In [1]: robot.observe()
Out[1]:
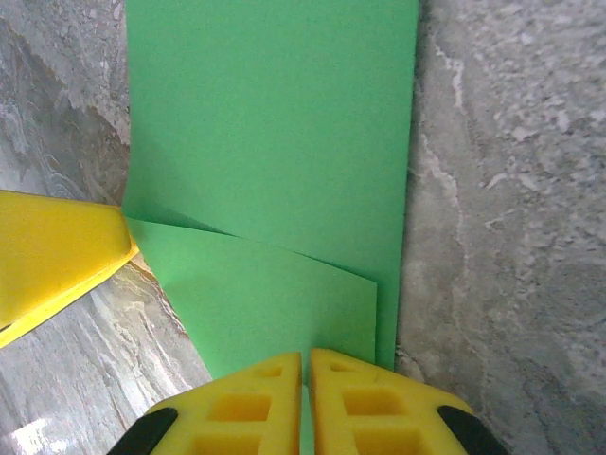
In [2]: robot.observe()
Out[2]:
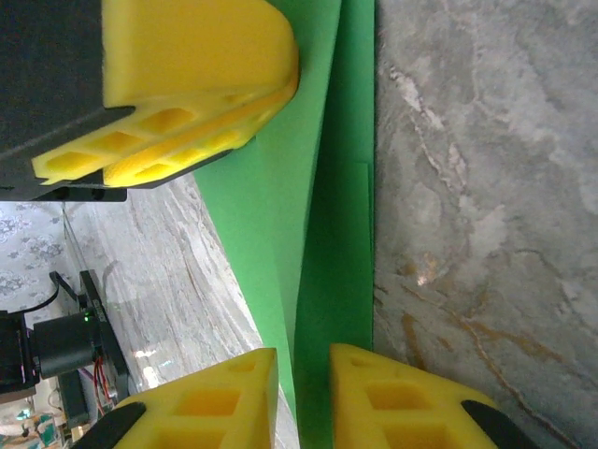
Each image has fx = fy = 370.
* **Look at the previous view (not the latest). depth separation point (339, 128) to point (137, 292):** 5.9 centimetres.
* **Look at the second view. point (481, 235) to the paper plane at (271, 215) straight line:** 6.1 centimetres.
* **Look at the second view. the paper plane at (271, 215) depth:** 11.0 centimetres.
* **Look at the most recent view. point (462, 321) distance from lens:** 7.1 centimetres.
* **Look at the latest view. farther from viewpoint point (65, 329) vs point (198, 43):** Point (65, 329).
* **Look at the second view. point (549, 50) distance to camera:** 5.4 centimetres.
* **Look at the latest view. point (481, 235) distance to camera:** 6.6 centimetres.
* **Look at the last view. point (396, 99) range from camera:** 7.7 centimetres.
